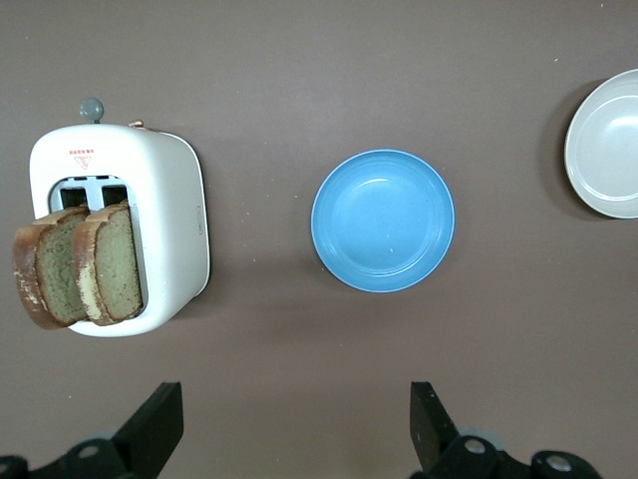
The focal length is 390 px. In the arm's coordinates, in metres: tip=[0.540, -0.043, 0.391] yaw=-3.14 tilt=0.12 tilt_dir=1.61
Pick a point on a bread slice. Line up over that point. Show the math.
Bread slice: pixel (43, 269)
Spot straight below the gripper: (313, 232)
Error right in the image ≈ -0.229 m
Error up in the image ≈ 0.009 m (measured in the arm's xy plane; from this camera angle, the point appears below the landing spot)
Image right, in the arm's axes = (cos(yaw), sin(yaw)) = (cos(-3.14), sin(-3.14)) = (-1.000, -0.002)
Image up, in the arm's axes = (-sin(yaw), cos(yaw)) = (0.002, -1.000)
Move = error right · image right + error up · image up = -0.229 · (-1.000, -0.002) + 0.009 · (0.002, -1.000) = (0.229, -0.009) m
Goal = tip + move = (0.540, -0.043) + (0.229, -0.009) = (0.769, -0.052) m
Length of the move = √(0.229² + (-0.009)²) = 0.229 m
Lined up before the move (within 0.02 m)? 0.229 ≥ 0.02, so no
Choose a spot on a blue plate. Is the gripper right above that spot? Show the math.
Blue plate: pixel (382, 222)
Spot straight below the gripper: (313, 232)
Error right in the image ≈ 0.098 m
Error up in the image ≈ 0.011 m
Image right, in the arm's axes = (cos(yaw), sin(yaw)) = (cos(-3.14), sin(-3.14)) = (-1.000, -0.002)
Image up, in the arm's axes = (-sin(yaw), cos(yaw)) = (0.002, -1.000)
Move = error right · image right + error up · image up = 0.098 · (-1.000, -0.002) + 0.011 · (0.002, -1.000) = (-0.098, -0.011) m
Goal = tip + move = (0.540, -0.043) + (-0.098, -0.011) = (0.442, -0.054) m
Length of the move = √((-0.098)² + (-0.011)²) = 0.099 m
Lined up (within 0.02 m)? 0.099 ≥ 0.02, so no
